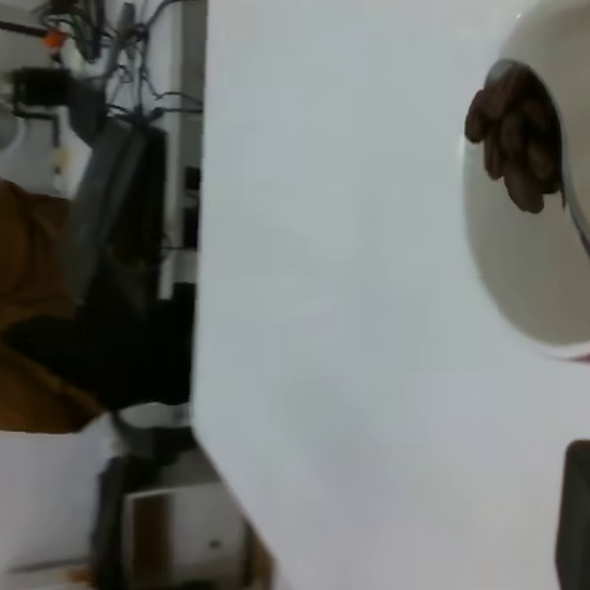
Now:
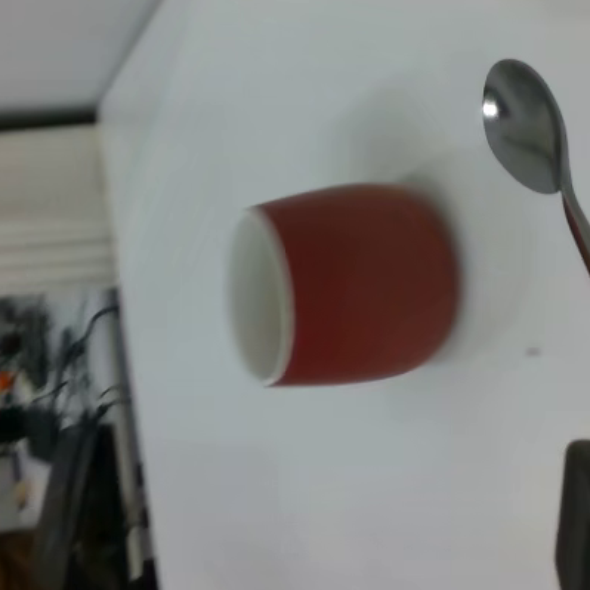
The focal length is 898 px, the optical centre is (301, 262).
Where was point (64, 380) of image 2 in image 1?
[119, 63]
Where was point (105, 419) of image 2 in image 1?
[160, 123]
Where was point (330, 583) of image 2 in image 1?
[446, 501]
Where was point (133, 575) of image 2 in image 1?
[163, 295]
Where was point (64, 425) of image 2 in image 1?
[112, 112]
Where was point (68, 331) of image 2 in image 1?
[131, 8]
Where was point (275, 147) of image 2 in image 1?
out of view
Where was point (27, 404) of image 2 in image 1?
[76, 72]
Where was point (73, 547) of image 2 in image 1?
[103, 252]
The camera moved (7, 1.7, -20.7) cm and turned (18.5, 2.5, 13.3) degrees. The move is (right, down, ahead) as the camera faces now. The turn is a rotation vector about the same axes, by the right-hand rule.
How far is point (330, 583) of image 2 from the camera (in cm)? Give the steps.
In image 1: (446, 501)
Lens distortion: small
Without the rotation = (446, 501) rotated by (-18.5, -2.5, -13.3) degrees = (519, 803)
Parallax in y = 803 - 583 = 220 px
Pixels from centre = 803 - 262 = 541 px
Depth = (focal length * move down - pixels from centre * move ahead) / parallax = (898 * 1.7 - 541 * (-20.7)) / 220 = (1526.6 - (-11198.7)) / 220 = 12725.3 / 220 = 57.8 cm
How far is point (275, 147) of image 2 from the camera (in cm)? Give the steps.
In image 1: out of view, so can't triangulate
Depth by eye ~ 57.9 cm
